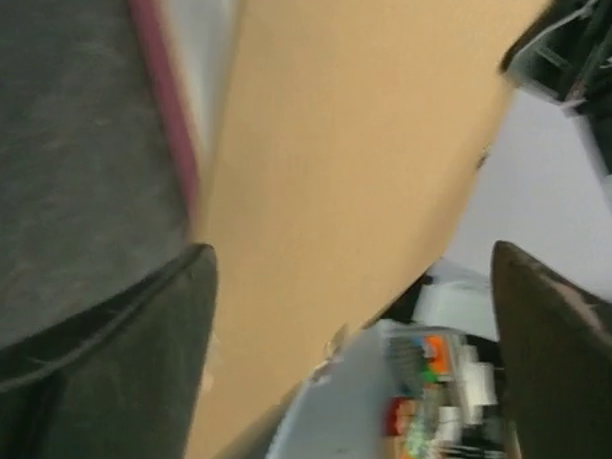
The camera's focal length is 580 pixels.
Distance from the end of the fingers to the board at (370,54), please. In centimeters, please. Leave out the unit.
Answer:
10.3
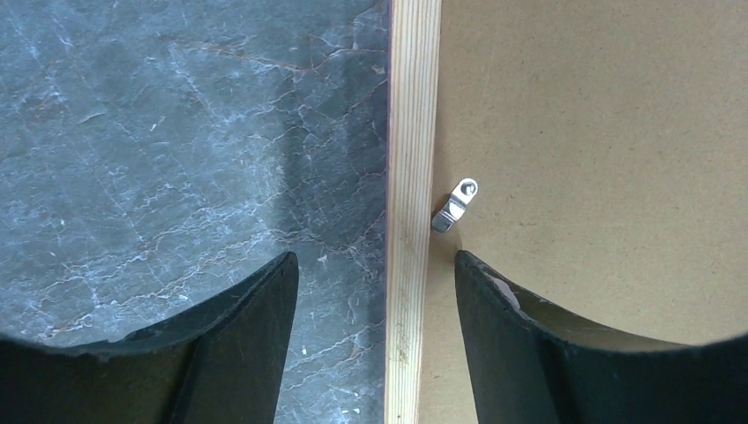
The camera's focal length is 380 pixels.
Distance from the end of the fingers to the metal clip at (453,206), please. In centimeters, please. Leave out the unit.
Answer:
3.8
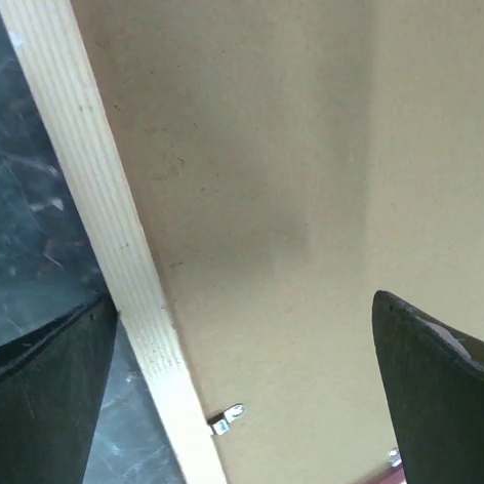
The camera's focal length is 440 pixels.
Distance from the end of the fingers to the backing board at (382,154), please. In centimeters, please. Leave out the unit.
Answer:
8.2
